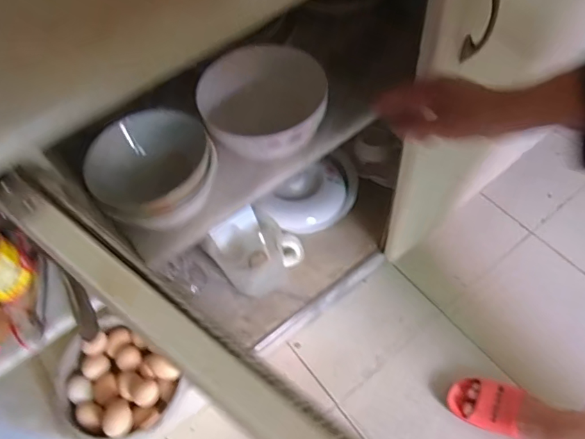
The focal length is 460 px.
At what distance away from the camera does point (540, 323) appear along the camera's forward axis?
0.997 m

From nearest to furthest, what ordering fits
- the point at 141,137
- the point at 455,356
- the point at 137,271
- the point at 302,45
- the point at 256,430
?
the point at 256,430 < the point at 137,271 < the point at 141,137 < the point at 302,45 < the point at 455,356

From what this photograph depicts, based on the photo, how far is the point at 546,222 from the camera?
1129mm

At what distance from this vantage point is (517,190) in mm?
1166

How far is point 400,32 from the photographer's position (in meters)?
0.775

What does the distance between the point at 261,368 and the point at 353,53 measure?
661 millimetres

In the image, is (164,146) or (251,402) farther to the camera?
(164,146)

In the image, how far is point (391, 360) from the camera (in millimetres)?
971

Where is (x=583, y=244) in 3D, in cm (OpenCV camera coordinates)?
(69.0, 5.9, 109.9)

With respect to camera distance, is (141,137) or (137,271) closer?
(137,271)

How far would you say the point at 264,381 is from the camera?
20.8cm

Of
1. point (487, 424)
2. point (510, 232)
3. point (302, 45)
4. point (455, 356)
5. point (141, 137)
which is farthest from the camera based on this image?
point (510, 232)

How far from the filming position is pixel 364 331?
1004 millimetres

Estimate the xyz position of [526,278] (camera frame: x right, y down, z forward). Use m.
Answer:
(0.529, 0.134, 1.048)

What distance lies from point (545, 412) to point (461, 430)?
16.5cm

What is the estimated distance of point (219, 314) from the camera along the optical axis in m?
0.894

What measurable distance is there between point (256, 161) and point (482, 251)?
2.217 feet

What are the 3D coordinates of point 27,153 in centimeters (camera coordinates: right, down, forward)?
(-15.9, -3.9, 27.8)

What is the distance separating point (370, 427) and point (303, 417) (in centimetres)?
78.9

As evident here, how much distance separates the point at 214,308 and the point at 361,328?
328 mm

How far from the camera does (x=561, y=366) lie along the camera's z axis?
3.112ft

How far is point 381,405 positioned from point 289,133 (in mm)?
625

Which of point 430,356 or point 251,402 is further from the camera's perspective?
point 430,356
